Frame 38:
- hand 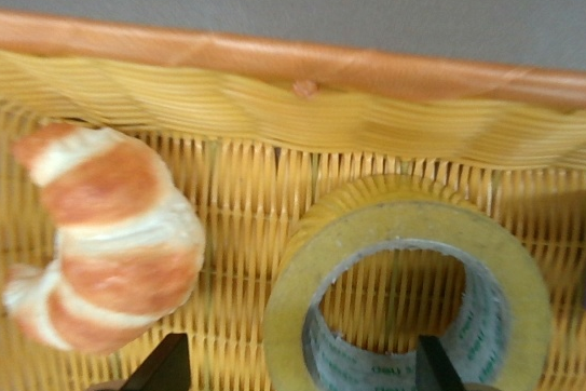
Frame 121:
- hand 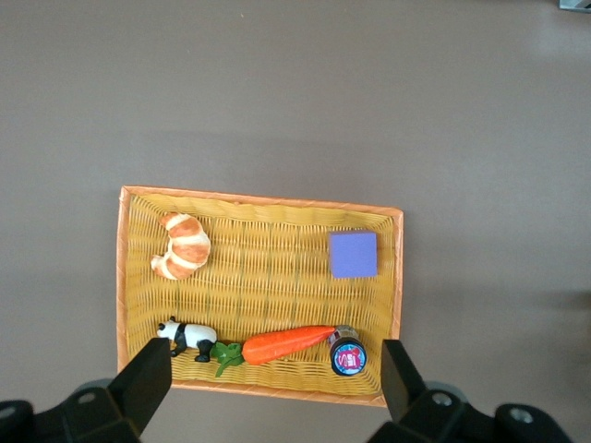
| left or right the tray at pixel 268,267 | Left |
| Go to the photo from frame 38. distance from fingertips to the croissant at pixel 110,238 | 86 millimetres |
